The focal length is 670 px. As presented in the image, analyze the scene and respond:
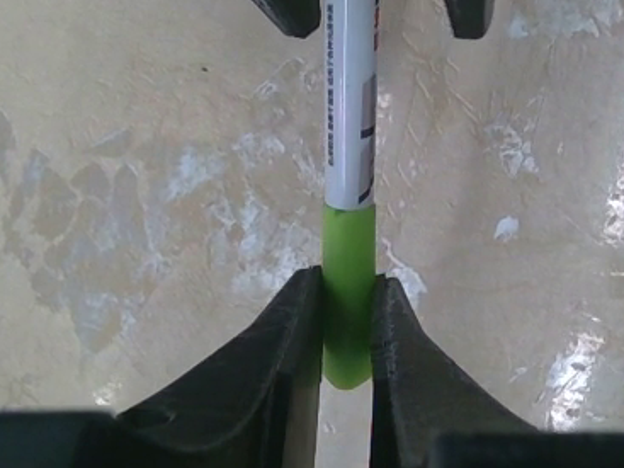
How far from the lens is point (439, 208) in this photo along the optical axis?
25.7 cm

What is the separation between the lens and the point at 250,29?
10.55 inches

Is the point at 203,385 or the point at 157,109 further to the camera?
the point at 157,109

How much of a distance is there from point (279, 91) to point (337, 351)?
5.87 inches

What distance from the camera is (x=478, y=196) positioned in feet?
0.83

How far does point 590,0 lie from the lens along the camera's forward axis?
0.764ft

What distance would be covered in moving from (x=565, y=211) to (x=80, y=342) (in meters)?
0.21

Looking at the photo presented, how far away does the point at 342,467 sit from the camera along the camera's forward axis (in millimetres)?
280

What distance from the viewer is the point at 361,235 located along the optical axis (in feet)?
0.45

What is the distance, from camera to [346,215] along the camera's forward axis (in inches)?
5.26

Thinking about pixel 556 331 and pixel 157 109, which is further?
pixel 157 109

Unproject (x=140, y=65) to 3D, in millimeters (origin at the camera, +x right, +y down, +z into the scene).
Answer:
(-71, -71, 282)

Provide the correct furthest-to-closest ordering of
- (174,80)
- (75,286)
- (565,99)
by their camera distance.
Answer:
(75,286) → (174,80) → (565,99)

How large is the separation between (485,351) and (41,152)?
206 mm

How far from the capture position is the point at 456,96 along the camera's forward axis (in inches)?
9.85

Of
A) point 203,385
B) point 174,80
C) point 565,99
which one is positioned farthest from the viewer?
point 174,80

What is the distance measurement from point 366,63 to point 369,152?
1.8 cm

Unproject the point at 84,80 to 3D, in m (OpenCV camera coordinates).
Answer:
(-0.096, -0.066, 0.289)

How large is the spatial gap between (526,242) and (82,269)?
18.8 centimetres

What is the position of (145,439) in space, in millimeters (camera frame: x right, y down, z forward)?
(-11, 13, 46)

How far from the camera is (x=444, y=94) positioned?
9.90 inches

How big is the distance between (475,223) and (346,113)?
143mm
